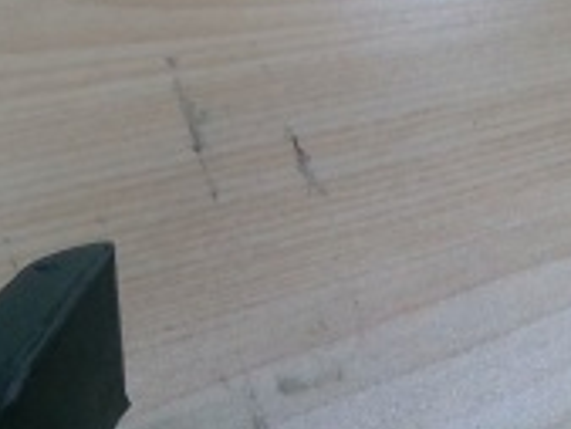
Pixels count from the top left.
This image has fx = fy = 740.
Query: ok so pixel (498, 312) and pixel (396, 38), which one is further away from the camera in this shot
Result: pixel (396, 38)
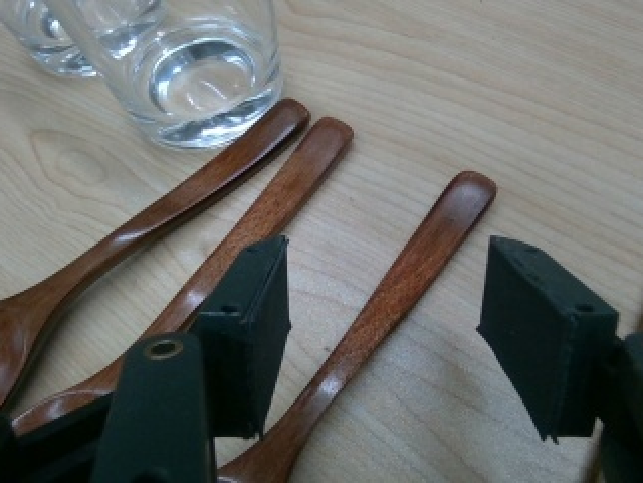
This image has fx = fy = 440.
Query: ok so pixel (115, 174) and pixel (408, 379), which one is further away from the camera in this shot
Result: pixel (115, 174)
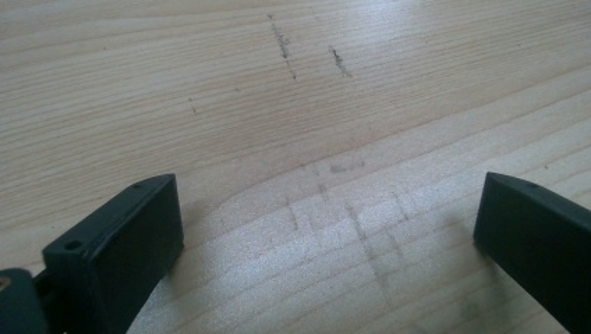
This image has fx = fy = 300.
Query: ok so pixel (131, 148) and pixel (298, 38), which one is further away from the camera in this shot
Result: pixel (298, 38)
